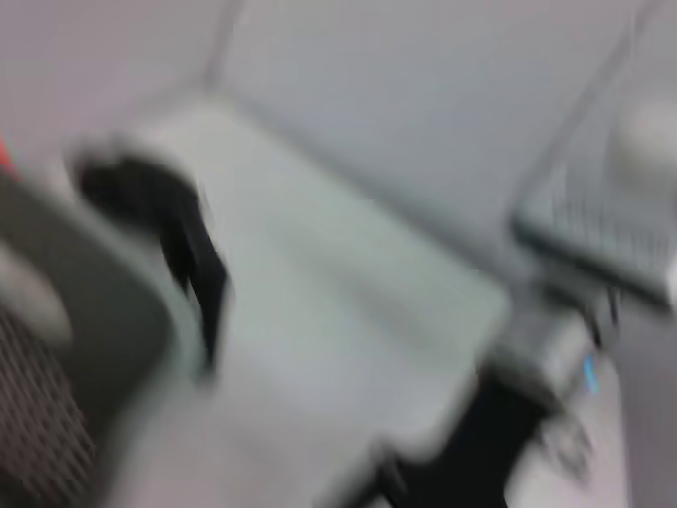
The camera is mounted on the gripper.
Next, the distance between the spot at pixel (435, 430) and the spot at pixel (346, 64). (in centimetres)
41.9
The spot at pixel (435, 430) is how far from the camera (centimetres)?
58.5
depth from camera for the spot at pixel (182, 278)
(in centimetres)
42.7
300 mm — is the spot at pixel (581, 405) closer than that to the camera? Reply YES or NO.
NO
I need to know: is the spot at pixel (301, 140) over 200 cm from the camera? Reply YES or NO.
NO
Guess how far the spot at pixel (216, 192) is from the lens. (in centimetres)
70.6
